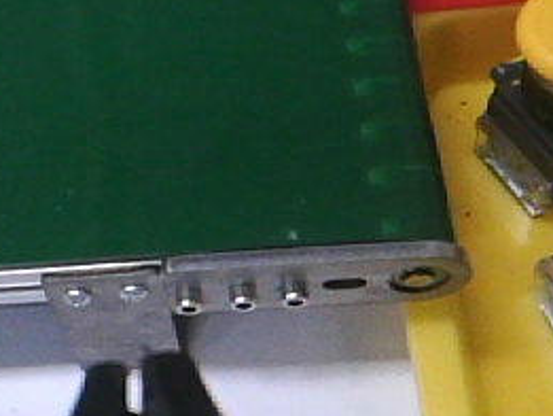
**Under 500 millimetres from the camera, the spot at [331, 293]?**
Yes

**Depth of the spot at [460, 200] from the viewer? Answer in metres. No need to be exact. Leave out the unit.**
0.37

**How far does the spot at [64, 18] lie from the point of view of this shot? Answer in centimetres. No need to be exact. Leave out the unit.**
32

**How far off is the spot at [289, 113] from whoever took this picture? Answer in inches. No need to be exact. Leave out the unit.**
12

